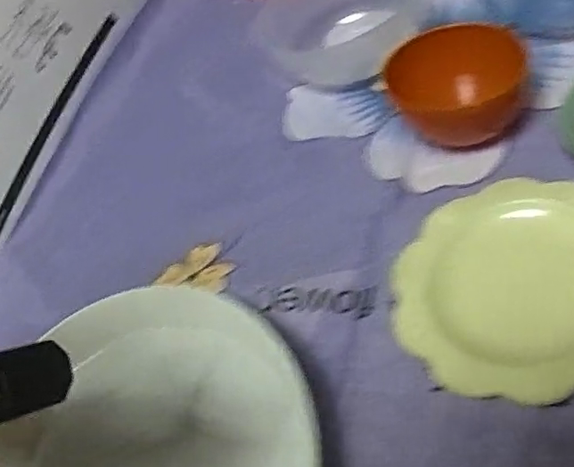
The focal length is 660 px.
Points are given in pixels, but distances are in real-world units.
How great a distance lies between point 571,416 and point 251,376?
114 mm

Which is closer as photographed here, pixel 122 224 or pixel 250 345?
pixel 250 345

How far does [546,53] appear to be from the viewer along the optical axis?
1.043 feet

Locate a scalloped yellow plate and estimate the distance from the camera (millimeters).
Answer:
(527, 291), 229 millimeters

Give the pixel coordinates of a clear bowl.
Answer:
(344, 24)

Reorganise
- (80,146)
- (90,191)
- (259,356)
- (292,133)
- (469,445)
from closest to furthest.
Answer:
(469,445)
(259,356)
(292,133)
(90,191)
(80,146)

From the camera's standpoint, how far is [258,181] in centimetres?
33.4

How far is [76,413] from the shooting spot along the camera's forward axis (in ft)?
0.913

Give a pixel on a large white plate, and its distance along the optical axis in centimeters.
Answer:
(179, 434), 24.6 centimeters

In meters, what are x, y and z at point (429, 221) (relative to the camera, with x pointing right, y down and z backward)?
(0.057, -0.005, -0.265)

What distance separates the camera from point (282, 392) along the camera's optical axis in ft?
0.742

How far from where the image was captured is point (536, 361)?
0.691ft

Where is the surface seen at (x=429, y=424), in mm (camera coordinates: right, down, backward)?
(48, 65, -217)

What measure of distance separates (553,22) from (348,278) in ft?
0.562

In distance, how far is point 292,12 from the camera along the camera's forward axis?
1.330ft

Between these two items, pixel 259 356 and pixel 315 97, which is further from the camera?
pixel 315 97

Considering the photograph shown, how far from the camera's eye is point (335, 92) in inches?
14.14

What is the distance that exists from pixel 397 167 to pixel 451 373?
114 mm

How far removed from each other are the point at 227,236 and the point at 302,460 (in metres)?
0.137

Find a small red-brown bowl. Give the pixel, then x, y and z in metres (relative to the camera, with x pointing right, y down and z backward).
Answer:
(460, 82), at (0.079, -0.073, -0.302)

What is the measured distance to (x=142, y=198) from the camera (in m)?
0.366
